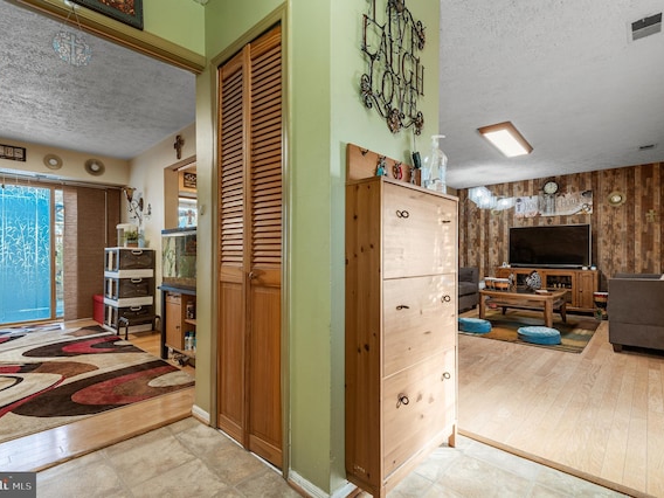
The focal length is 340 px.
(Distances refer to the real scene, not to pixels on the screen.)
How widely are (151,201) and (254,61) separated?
12.1ft

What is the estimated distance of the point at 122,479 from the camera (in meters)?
1.58

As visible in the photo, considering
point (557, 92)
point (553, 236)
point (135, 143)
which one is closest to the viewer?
point (557, 92)

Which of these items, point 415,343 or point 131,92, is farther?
point 131,92

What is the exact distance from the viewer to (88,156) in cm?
512

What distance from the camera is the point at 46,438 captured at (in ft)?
6.35

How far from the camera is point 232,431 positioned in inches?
75.9

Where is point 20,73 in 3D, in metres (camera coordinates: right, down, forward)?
(-2.62, -1.48, 2.86)

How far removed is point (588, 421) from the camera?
85.0 inches

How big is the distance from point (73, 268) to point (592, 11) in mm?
6684

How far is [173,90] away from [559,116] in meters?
3.99

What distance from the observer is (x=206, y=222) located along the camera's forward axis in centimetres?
216

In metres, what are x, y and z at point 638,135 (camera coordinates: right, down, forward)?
(3.85, -1.43, 4.33)

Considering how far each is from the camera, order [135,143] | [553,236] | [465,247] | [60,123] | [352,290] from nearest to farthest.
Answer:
[352,290], [60,123], [135,143], [553,236], [465,247]

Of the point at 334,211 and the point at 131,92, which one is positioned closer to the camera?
the point at 334,211

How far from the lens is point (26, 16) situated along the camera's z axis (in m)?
2.21

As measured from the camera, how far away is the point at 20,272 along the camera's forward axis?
4989mm

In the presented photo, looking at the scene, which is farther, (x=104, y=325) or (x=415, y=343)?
(x=104, y=325)

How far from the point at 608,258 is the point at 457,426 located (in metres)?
5.97

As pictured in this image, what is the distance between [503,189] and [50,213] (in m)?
8.22

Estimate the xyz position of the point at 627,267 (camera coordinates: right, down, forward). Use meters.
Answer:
(5.13, 0.32, 6.00)

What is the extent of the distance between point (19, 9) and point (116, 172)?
356 cm

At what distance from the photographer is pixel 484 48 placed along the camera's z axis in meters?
2.53
